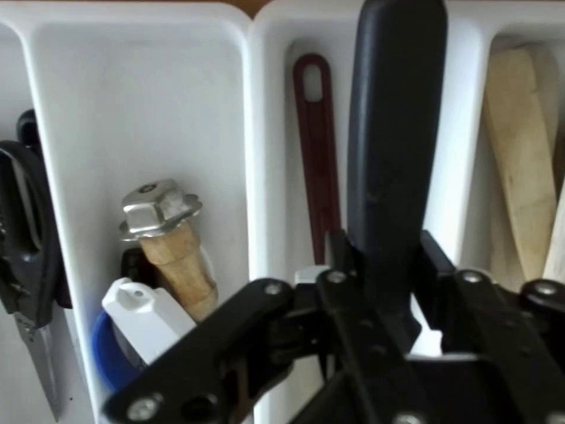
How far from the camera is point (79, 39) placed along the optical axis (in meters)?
0.205

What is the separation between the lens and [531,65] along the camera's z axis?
0.193m

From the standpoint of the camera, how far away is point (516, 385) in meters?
0.076

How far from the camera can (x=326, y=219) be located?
242 mm

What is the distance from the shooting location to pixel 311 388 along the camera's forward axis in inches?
10.86

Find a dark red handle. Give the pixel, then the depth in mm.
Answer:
(321,153), 231 mm

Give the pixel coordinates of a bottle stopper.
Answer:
(171, 241)

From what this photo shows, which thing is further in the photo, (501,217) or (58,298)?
(58,298)

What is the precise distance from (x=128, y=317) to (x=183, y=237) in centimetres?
4.8

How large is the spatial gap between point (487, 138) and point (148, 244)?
6.98 inches

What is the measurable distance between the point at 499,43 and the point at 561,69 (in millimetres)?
36

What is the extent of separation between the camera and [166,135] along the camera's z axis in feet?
0.778

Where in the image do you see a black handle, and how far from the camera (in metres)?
(398, 129), 0.135 metres

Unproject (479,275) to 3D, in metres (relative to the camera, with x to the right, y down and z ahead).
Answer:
(0.058, 0.019, 0.126)

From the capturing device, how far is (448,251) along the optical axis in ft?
0.693

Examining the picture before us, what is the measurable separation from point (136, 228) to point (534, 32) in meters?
0.205

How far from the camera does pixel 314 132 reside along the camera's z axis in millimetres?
229

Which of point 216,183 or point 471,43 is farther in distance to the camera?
point 216,183

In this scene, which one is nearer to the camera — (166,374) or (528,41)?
(166,374)

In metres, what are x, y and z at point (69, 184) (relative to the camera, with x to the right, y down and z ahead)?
(-0.103, -0.013, 0.212)
